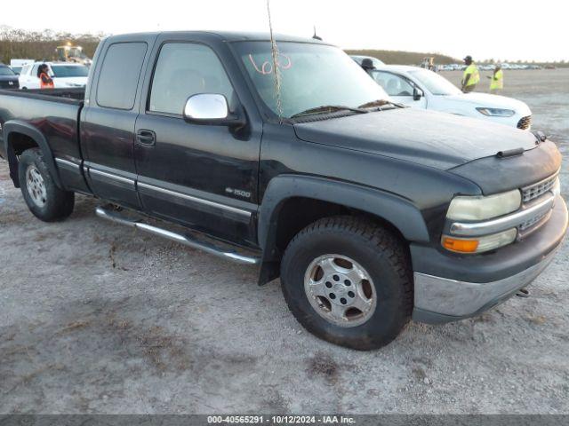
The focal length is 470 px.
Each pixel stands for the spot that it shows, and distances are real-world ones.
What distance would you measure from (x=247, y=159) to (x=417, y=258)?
4.05 ft

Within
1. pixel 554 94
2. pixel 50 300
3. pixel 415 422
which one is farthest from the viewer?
pixel 554 94

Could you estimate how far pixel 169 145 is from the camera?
11.3 ft

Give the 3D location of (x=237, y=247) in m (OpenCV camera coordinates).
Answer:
(-0.35, 0.25, 3.49)

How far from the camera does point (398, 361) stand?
9.32ft

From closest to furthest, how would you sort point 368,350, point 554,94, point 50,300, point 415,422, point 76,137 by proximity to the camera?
point 415,422, point 368,350, point 50,300, point 76,137, point 554,94

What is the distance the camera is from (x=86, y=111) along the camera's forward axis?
4.15 m

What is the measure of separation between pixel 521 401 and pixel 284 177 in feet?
5.82

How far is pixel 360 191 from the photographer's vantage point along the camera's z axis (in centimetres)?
254

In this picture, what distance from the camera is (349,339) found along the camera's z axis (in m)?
2.88

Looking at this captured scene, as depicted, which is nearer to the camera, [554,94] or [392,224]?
[392,224]

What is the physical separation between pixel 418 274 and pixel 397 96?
6.82m

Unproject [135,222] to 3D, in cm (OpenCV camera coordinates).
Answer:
(-126, 8, 400)

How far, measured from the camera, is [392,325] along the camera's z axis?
2.70 m

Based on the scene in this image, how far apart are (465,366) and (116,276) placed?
277cm

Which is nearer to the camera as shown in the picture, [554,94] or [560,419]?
[560,419]

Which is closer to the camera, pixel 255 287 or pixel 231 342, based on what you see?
pixel 231 342

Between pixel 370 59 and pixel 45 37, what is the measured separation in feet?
170

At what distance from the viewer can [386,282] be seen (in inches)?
103

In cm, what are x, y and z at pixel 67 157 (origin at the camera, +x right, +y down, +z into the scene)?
(-206, -53, 447)

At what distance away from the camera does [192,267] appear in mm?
4133

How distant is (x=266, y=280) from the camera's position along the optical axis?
3188 mm

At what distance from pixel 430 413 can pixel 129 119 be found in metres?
2.97
